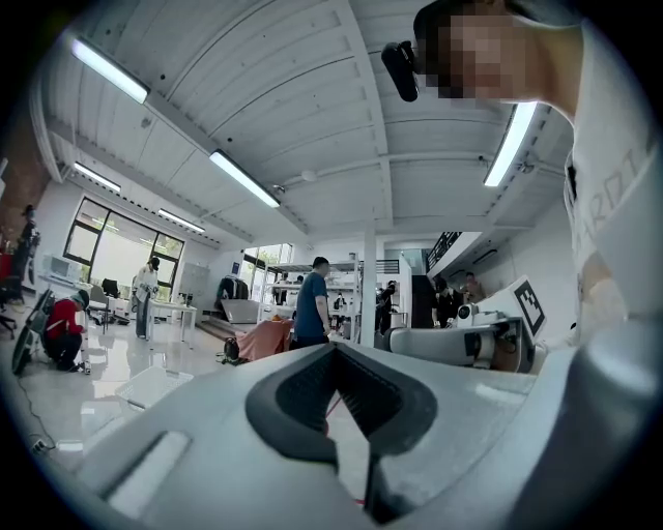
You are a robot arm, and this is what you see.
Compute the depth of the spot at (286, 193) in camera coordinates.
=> 245.1 centimetres
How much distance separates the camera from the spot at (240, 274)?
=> 591.6 centimetres
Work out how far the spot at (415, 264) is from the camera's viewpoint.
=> 921.6 centimetres
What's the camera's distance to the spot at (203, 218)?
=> 291.4 centimetres
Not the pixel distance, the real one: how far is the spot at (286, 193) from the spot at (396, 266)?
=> 772.4 centimetres
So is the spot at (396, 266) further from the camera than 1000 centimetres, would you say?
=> no
